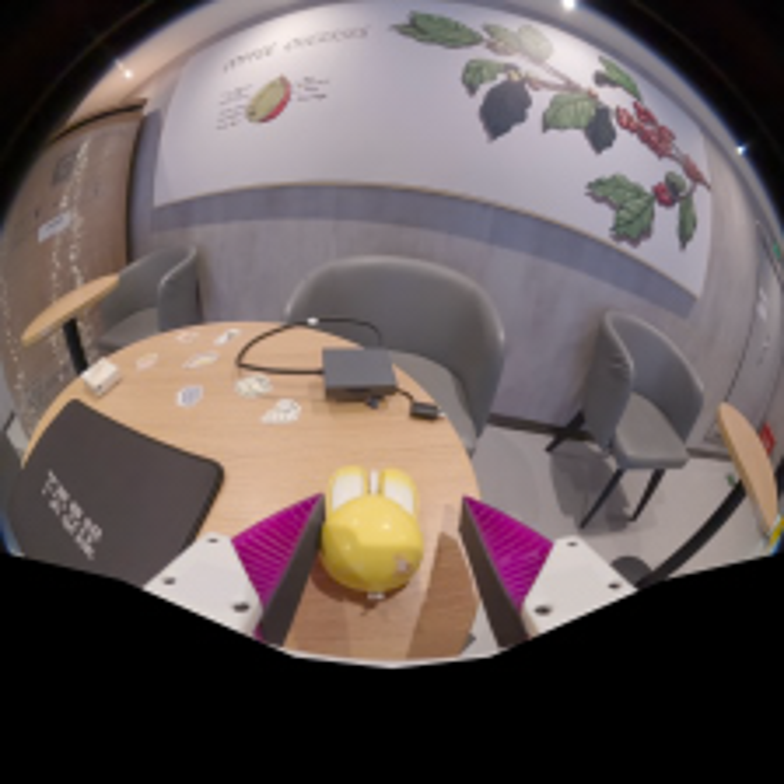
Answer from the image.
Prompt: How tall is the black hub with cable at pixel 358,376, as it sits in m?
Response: 0.034

